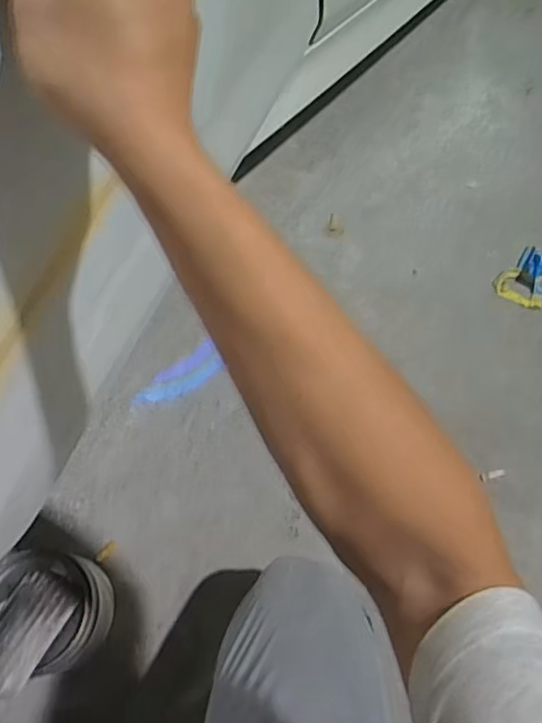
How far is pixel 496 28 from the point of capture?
1.218 meters

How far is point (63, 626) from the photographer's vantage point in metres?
0.704

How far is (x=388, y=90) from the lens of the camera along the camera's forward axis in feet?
3.902

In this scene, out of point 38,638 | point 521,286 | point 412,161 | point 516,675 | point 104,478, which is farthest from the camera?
point 412,161

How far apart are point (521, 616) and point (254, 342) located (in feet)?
0.558

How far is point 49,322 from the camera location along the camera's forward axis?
1.413ft

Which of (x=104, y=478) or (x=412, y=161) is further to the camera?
(x=412, y=161)

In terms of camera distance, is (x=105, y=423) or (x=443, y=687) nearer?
(x=443, y=687)

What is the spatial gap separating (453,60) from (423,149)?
249 millimetres

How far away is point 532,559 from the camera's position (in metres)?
0.769

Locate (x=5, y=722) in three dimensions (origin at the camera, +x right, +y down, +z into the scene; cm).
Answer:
(-34.1, 46.7, 74.2)

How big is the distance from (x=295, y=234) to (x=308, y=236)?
2.5 centimetres

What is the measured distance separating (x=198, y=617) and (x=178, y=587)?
5.2 centimetres

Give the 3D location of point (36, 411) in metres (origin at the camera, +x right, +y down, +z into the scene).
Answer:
(-0.183, 0.040, 0.457)

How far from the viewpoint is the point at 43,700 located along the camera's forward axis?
2.465 ft

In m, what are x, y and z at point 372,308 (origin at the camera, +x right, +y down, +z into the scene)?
(0.178, -0.091, 0.964)

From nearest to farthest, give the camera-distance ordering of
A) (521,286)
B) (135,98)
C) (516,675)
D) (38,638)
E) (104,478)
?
(516,675) < (135,98) < (38,638) < (104,478) < (521,286)

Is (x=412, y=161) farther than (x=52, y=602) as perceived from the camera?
Yes

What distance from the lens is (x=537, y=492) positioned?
2.661 ft

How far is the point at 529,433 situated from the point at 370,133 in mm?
691

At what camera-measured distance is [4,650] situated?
2.241 feet

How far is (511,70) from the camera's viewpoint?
1.174 meters

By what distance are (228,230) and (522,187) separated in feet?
3.288
